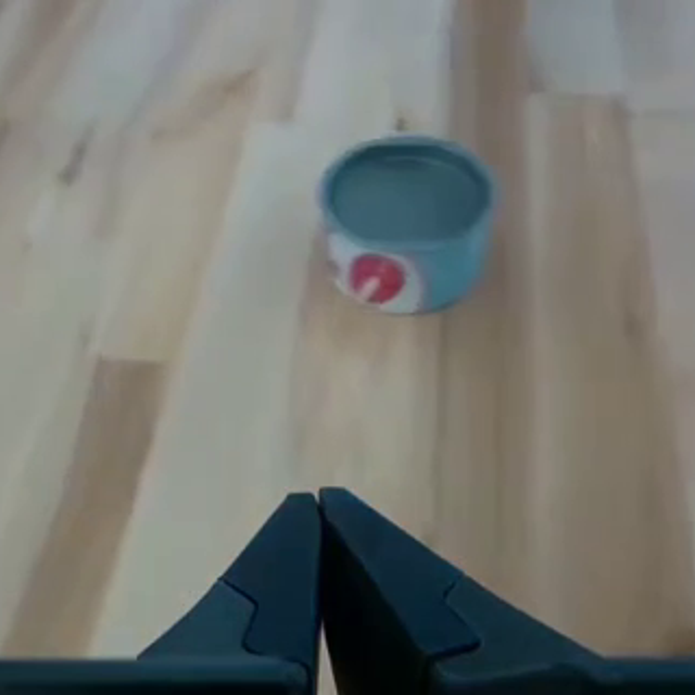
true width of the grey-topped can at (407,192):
6.1 centimetres.
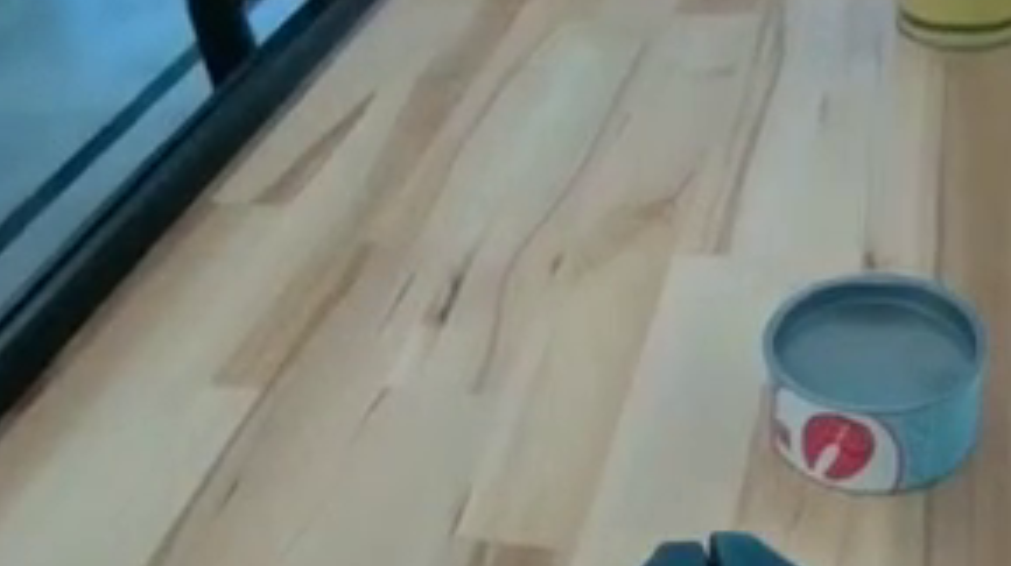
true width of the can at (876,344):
5.9 centimetres.
